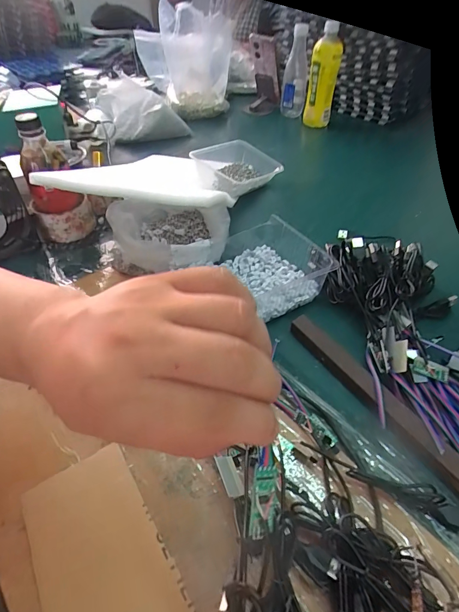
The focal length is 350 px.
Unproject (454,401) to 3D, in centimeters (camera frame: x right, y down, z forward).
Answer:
(21.1, 9.0, 32.5)

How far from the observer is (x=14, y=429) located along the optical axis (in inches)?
12.96

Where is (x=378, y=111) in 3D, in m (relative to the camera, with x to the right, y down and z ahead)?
(0.353, -0.462, 0.824)

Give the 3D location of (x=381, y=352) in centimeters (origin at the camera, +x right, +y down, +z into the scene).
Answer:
(16.3, 4.9, 37.1)

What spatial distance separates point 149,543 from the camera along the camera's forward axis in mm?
264

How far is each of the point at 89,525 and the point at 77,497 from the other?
0.024 meters

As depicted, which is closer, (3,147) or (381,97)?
(3,147)

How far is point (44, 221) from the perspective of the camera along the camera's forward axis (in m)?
0.499

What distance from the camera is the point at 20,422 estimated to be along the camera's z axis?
13.14 inches

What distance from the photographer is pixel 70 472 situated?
0.298 metres

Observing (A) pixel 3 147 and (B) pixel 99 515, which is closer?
(B) pixel 99 515

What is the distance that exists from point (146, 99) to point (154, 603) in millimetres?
824

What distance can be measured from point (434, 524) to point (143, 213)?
1.586 feet

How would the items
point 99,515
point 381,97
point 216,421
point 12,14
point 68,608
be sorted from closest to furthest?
point 216,421, point 68,608, point 99,515, point 381,97, point 12,14

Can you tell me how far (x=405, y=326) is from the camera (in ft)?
1.221

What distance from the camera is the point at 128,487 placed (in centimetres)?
29.2

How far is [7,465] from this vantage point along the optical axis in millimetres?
305

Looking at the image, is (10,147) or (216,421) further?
(10,147)

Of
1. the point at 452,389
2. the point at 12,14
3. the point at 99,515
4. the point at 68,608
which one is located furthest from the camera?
the point at 12,14

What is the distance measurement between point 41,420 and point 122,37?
1.497 metres

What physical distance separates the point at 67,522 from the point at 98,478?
3.6 cm

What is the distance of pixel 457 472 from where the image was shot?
0.288 m

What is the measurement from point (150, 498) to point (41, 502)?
0.286 ft
